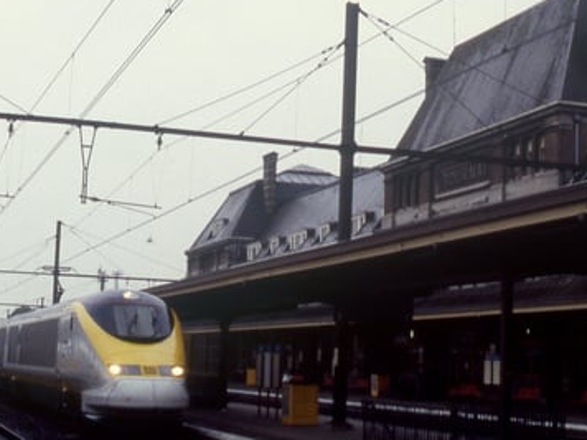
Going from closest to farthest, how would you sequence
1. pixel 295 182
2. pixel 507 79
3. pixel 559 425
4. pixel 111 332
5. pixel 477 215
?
pixel 477 215
pixel 559 425
pixel 111 332
pixel 507 79
pixel 295 182

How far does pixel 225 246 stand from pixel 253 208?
9.86 feet

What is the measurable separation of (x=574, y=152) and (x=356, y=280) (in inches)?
703

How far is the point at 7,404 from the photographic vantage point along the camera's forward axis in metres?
38.1

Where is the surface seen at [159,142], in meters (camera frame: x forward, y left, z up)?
(17.62, 2.00, 1.16)

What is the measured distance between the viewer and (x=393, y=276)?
2040cm

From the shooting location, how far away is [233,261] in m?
71.2

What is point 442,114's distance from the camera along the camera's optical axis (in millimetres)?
47315

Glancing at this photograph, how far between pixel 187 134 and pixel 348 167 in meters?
6.25

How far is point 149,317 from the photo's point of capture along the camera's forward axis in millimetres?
22464

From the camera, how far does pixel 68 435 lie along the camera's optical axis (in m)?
24.9

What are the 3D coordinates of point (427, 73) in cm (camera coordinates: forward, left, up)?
(5153, -593, 648)

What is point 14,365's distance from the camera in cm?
3272

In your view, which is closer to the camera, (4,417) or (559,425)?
(559,425)

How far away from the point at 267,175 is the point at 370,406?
51.1m

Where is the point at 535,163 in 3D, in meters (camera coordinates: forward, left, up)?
(17.98, -3.73, 0.87)

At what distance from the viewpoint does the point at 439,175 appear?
4489 centimetres

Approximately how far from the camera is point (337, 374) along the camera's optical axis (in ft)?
77.7

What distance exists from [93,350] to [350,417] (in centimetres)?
1026

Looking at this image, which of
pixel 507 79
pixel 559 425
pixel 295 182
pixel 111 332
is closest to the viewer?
pixel 559 425

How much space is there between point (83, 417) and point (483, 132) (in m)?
23.4

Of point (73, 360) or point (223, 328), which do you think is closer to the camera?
point (73, 360)

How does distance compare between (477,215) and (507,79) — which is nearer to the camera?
(477,215)
